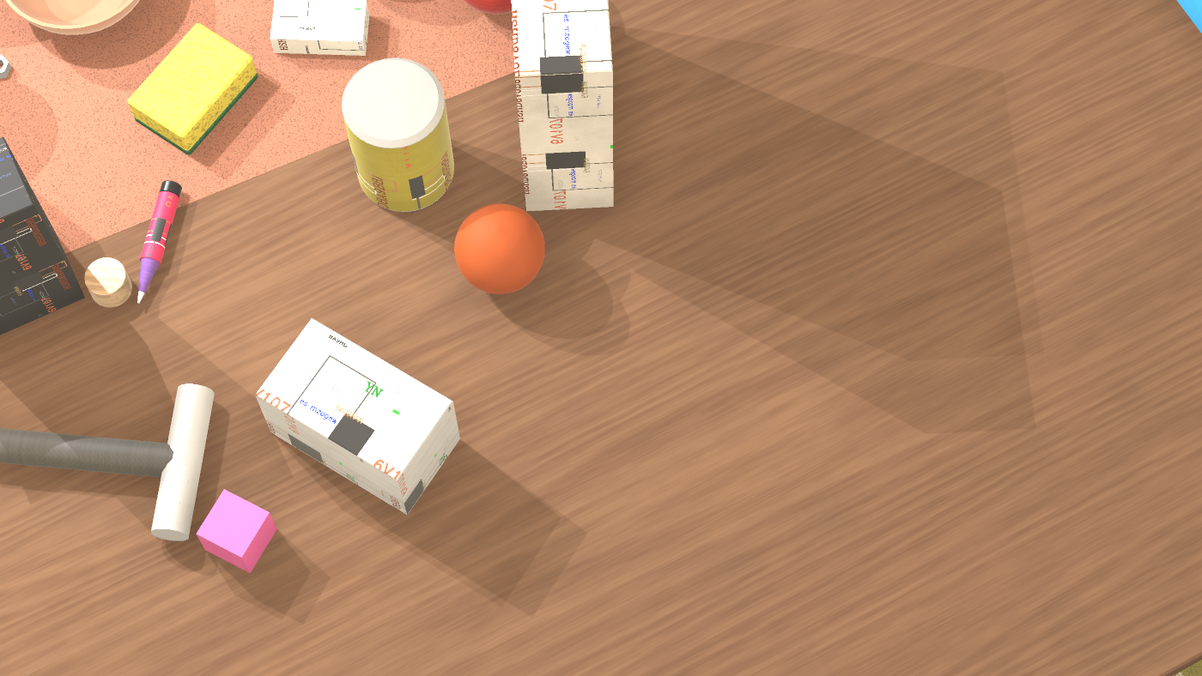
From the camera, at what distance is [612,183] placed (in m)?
1.610

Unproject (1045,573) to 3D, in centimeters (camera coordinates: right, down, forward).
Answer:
(31.3, 16.6, 153.1)

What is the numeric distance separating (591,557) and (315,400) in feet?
0.734

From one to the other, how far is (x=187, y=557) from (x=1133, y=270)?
2.381 ft

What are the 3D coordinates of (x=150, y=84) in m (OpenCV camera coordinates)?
(-0.343, -0.193, 1.656)

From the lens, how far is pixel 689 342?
5.257ft

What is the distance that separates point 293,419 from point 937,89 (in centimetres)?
56.5

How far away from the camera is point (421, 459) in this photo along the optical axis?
1.510m

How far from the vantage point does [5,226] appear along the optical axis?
1.484 metres

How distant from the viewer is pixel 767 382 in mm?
1590

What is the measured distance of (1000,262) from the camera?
1.626m

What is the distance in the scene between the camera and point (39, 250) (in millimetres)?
1531

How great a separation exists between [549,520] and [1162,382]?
459mm

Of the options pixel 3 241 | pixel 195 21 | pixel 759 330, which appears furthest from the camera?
pixel 195 21

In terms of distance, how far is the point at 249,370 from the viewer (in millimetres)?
1596

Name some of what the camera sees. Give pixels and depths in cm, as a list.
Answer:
- sponge (193,88): 165.4 cm

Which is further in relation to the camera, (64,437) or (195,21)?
(195,21)

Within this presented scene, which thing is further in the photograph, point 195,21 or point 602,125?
point 195,21
